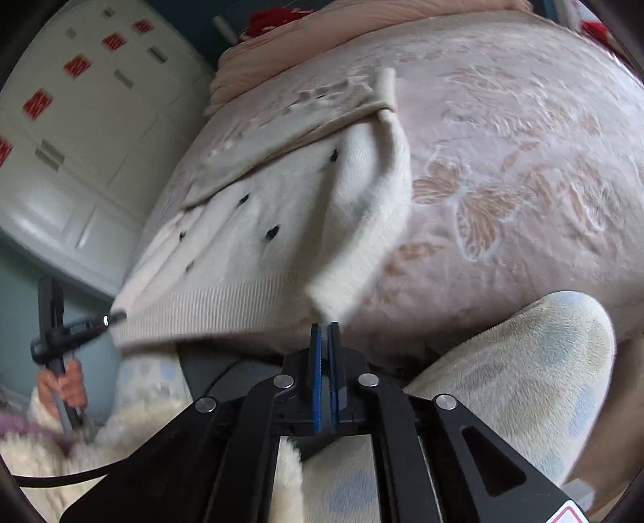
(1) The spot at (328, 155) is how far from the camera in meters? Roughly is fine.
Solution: 0.32
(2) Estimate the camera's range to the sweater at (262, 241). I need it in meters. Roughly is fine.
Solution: 0.30
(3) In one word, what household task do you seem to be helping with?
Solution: Folding
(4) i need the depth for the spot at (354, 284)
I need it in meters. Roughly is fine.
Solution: 0.19
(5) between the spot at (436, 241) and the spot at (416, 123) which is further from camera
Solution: spot at (416, 123)
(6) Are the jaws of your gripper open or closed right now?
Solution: Closed, or very nearly
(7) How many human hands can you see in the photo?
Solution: Just one
